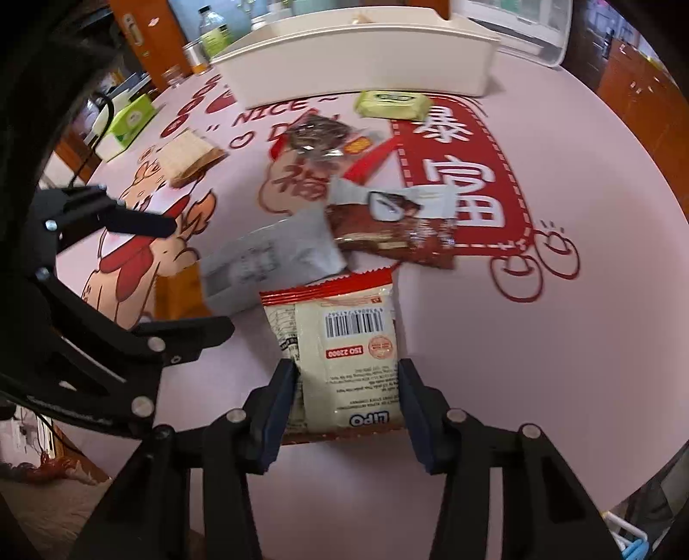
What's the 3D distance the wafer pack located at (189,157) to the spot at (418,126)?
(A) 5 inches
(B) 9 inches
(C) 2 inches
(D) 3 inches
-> B
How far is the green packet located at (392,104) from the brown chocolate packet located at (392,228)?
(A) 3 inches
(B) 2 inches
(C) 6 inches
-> C
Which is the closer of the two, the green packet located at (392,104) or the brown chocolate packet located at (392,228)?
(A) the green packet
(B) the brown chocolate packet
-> B
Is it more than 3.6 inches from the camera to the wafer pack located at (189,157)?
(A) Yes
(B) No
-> A
